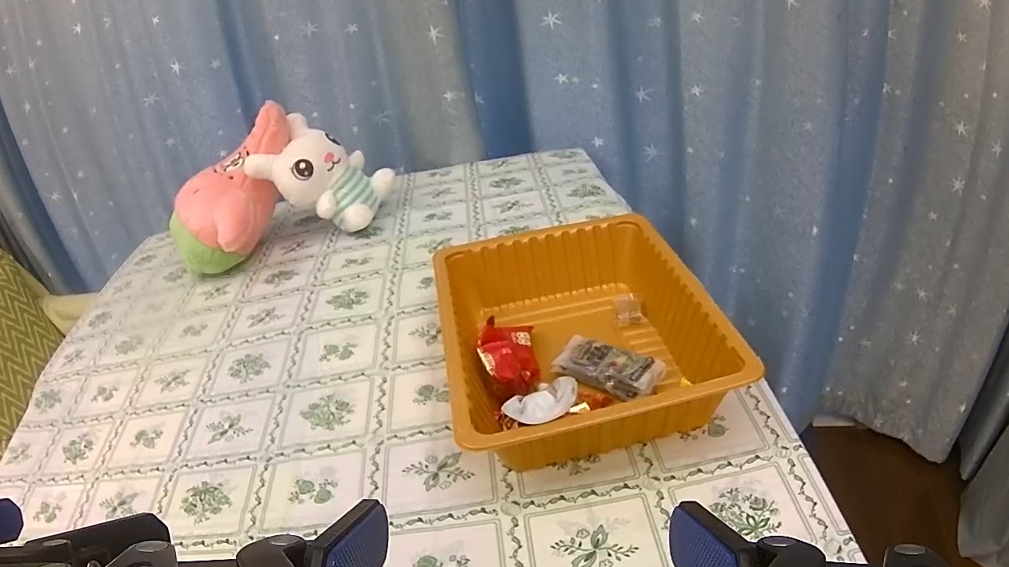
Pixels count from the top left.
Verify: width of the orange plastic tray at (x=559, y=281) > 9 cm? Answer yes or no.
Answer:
yes
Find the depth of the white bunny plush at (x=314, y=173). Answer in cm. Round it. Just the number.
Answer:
70
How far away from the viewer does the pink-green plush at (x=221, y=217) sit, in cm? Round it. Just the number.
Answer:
66
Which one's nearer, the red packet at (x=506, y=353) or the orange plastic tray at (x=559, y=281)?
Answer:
red packet
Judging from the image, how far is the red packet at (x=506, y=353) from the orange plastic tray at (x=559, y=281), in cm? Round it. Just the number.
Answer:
16
